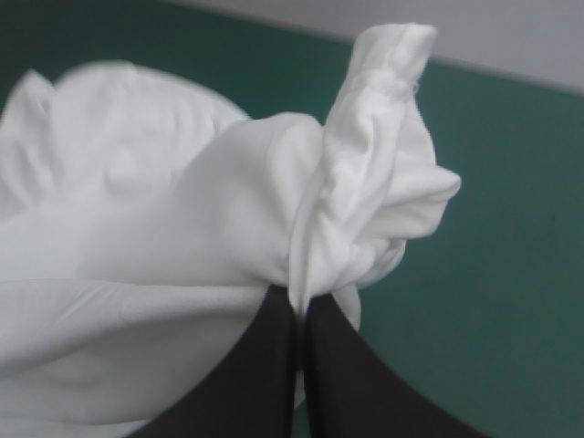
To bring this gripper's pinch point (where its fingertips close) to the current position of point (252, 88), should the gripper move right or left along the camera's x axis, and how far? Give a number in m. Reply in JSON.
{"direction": "left", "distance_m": 0.045}

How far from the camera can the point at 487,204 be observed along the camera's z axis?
1.437 ft

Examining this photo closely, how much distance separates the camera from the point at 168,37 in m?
0.55

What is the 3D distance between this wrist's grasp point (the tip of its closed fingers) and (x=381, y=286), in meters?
0.31

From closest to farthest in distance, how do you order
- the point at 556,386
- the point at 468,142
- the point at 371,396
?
the point at 371,396 → the point at 556,386 → the point at 468,142

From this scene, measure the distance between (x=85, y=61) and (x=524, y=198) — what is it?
0.51 metres

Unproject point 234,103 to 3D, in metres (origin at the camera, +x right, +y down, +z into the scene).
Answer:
(-0.063, -0.106, 0.505)

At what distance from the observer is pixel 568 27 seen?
0.49 meters

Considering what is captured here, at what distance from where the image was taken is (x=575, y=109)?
0.46 metres

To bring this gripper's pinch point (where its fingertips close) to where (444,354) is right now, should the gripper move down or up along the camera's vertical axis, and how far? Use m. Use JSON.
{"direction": "down", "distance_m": 0.105}

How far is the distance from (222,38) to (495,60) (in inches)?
12.15

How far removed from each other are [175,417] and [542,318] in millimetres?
417

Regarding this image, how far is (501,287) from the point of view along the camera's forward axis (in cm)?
41.1

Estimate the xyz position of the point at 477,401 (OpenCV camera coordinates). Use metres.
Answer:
(0.157, 0.170, 0.381)

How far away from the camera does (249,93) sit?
19.96 inches

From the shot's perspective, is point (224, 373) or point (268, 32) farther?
point (268, 32)

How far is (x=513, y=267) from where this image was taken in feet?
1.36

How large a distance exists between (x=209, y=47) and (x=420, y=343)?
0.39m

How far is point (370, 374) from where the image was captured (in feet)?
0.25

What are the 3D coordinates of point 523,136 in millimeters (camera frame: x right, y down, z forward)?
(234, -62, 458)

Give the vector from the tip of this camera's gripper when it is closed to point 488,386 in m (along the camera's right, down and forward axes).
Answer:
(0.166, 0.127, 0.262)

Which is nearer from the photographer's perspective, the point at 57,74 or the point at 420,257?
the point at 420,257

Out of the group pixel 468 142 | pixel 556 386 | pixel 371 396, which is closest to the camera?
pixel 371 396

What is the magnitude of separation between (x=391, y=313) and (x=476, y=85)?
0.848ft

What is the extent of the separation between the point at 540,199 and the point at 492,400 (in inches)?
7.48

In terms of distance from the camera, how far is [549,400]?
14.82 inches

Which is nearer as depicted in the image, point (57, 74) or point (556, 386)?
point (556, 386)
